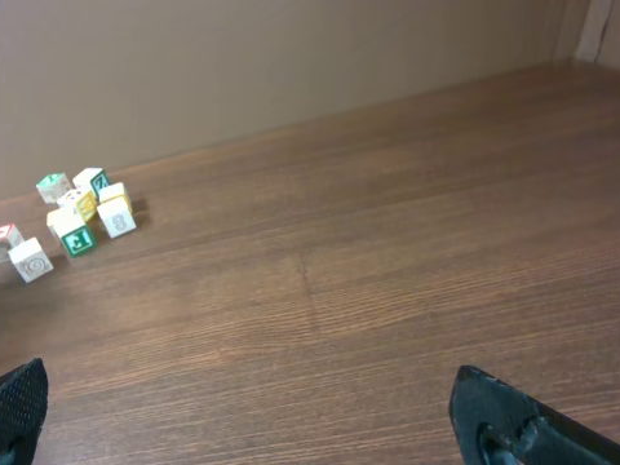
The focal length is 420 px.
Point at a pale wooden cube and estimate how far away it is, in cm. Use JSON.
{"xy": [30, 260], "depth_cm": 42.3}
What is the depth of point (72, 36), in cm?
51.5
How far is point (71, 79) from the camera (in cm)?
54.2
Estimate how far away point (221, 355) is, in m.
0.31
